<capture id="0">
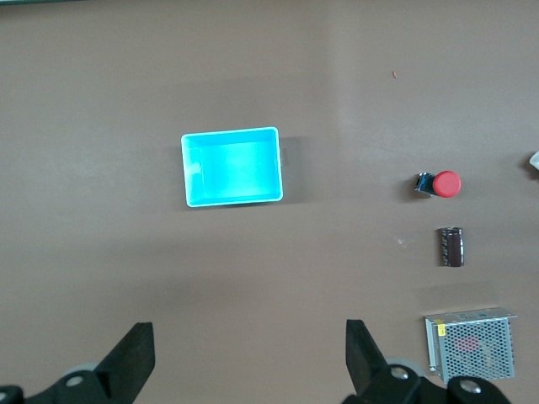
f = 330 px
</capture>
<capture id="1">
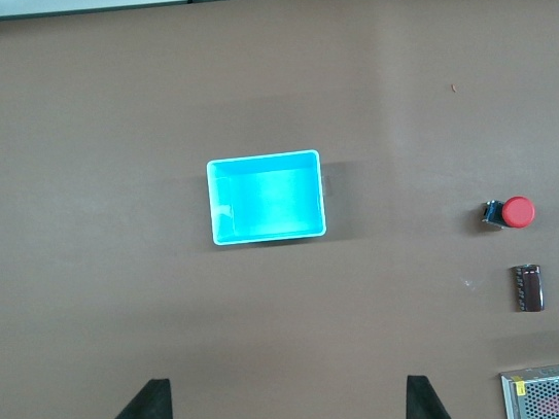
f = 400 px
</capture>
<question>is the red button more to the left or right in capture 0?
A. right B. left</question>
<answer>A.</answer>
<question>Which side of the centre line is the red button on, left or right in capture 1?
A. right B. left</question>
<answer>A.</answer>
